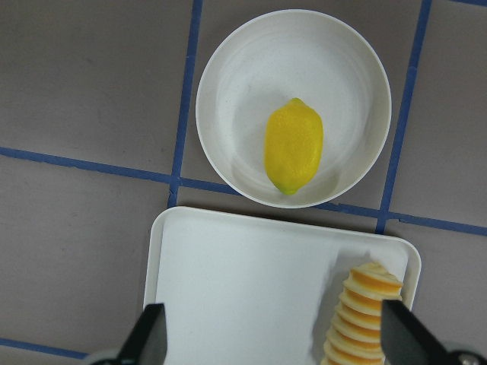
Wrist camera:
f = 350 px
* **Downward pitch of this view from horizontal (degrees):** 80°
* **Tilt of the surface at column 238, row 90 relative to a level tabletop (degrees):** 5°
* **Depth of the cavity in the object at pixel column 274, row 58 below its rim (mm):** 24mm
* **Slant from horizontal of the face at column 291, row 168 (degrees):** 18°
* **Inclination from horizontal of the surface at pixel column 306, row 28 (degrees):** 44°
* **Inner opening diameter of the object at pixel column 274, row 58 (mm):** 190mm
